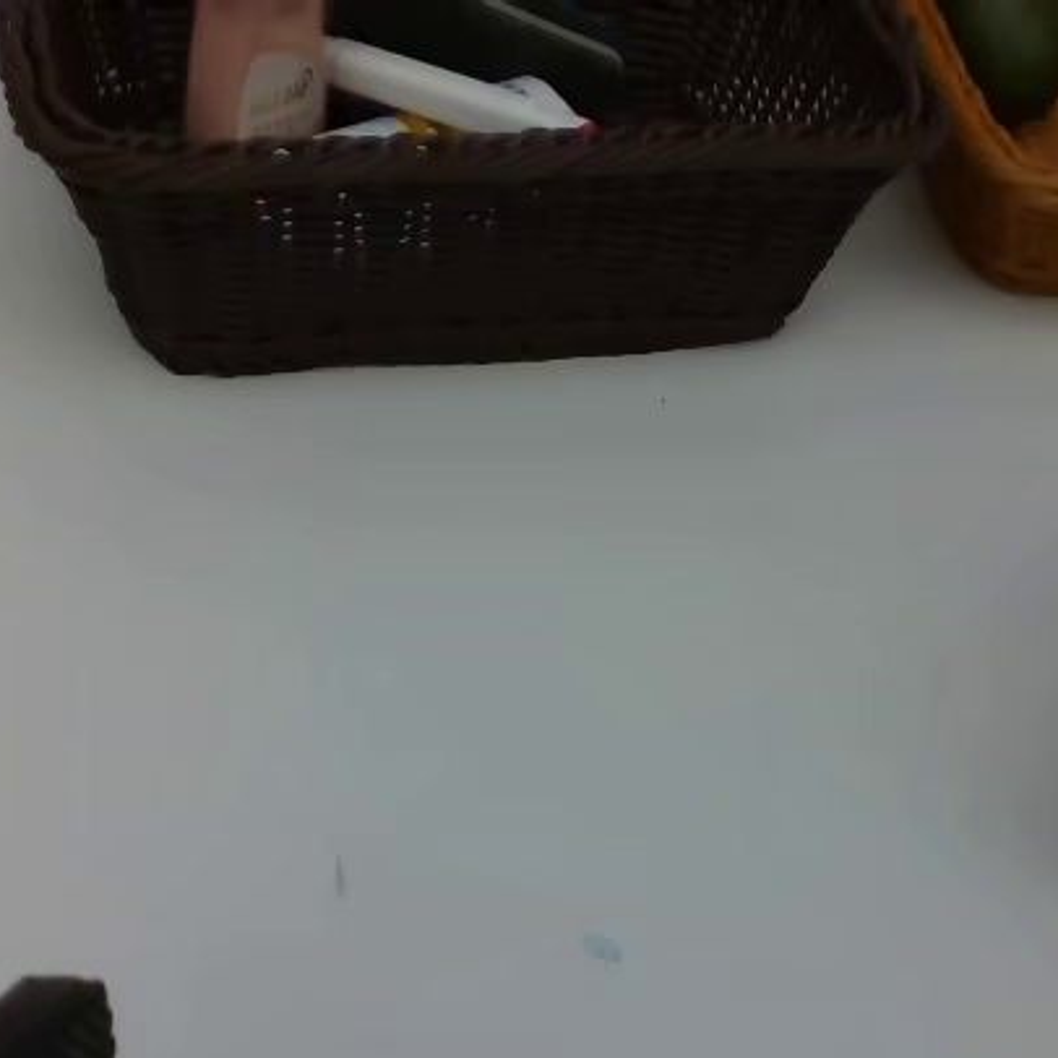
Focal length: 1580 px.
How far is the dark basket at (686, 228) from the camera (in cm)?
49.9
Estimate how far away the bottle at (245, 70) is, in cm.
51.1
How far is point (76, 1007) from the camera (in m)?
0.114
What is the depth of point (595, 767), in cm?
46.0
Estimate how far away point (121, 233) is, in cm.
46.7
